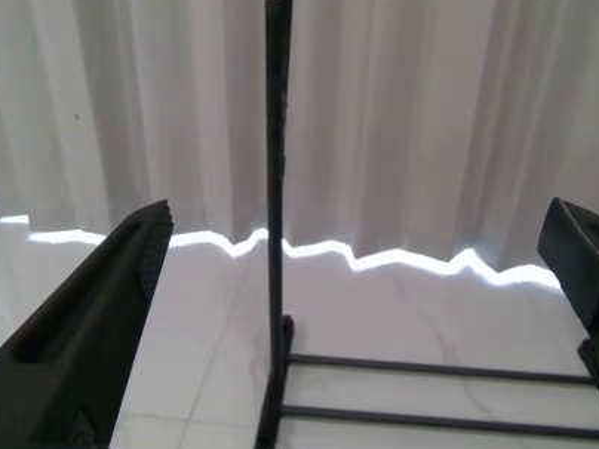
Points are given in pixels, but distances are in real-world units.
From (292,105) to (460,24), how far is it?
45.9cm

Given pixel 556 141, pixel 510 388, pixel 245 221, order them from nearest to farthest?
1. pixel 510 388
2. pixel 556 141
3. pixel 245 221

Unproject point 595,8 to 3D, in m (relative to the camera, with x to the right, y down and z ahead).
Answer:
(0.688, -0.503, 1.094)

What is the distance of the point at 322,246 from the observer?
146.4cm

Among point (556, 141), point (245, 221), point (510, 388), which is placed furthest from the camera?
point (245, 221)

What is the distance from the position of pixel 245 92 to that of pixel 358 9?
1.153 feet

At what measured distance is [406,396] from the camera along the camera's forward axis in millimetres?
1019

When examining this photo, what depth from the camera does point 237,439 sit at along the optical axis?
91.9 cm

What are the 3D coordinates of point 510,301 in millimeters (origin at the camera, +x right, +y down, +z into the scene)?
(574, 210, 1288)

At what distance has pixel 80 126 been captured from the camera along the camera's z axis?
1363 mm

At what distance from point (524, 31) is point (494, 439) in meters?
0.928

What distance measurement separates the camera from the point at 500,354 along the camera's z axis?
1.132m

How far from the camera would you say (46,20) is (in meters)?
1.227

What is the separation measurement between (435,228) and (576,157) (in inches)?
16.38

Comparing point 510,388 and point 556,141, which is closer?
point 510,388

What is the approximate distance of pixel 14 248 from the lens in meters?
1.410

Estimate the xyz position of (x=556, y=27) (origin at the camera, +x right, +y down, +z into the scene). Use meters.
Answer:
(0.611, -0.468, 1.122)

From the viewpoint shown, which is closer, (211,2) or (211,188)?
(211,2)

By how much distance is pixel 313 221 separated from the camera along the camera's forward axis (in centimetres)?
144.2

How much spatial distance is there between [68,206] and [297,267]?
73.0cm

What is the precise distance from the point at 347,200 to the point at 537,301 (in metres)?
0.590

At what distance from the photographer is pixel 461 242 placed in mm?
1416

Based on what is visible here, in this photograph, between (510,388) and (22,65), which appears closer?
(510,388)
